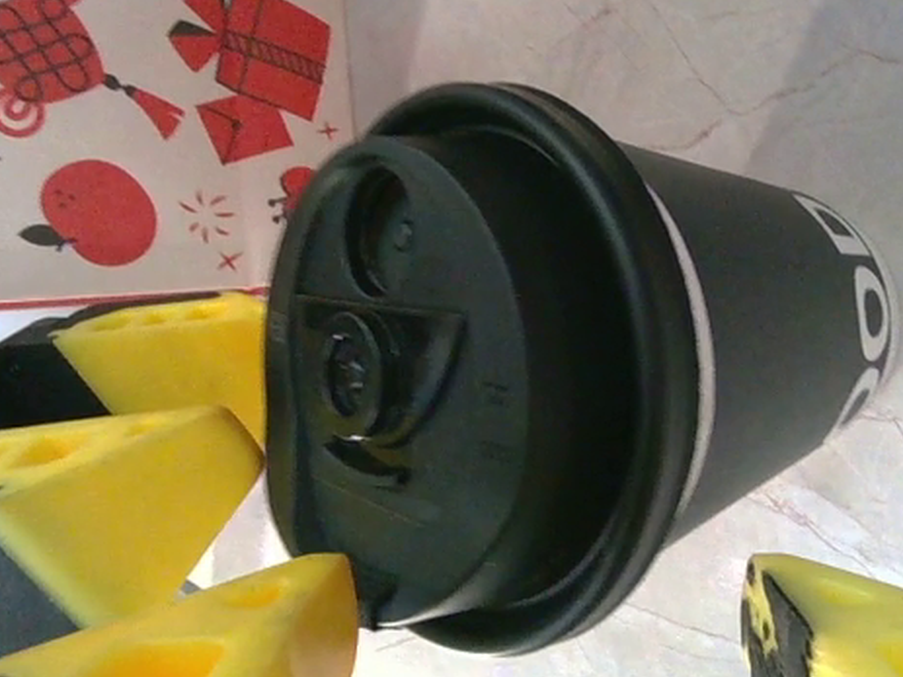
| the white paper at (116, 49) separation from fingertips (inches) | 10.8 |
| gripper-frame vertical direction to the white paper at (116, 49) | up |
